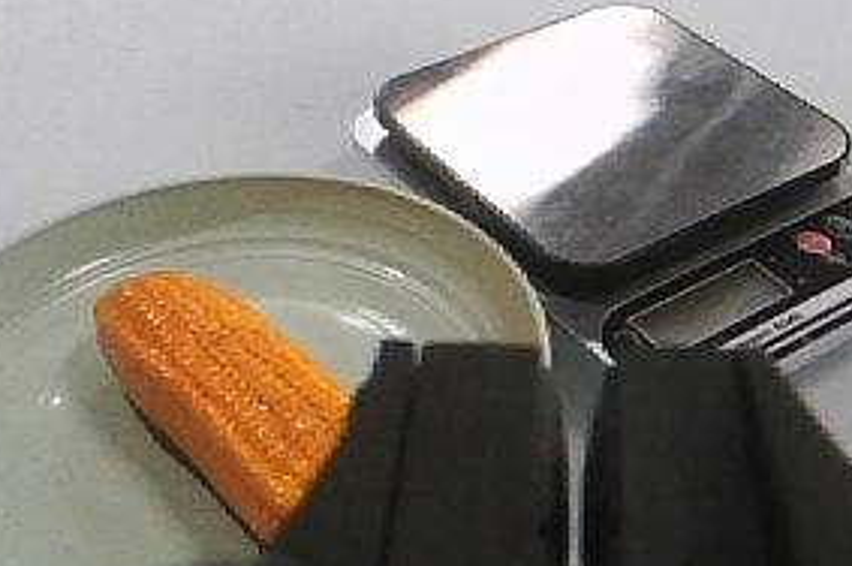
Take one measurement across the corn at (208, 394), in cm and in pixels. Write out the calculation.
Physical span: about 4.3 cm
Endpoints: (165, 435), (279, 328)
Span in the image = sqrt((279 - 165)^2 + (435 - 328)^2) = 156 px
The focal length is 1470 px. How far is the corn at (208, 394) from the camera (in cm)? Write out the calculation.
Depth = focal length * physical span / span in the image = 1470 * 4.3 / 156 = 40.5 cm
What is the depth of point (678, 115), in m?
0.549
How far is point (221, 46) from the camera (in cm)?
66.7
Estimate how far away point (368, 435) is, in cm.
9.6
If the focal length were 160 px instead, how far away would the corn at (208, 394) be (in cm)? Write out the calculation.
Depth = focal length * physical span / span in the image = 160 * 4.3 / 156 = 4.4 cm
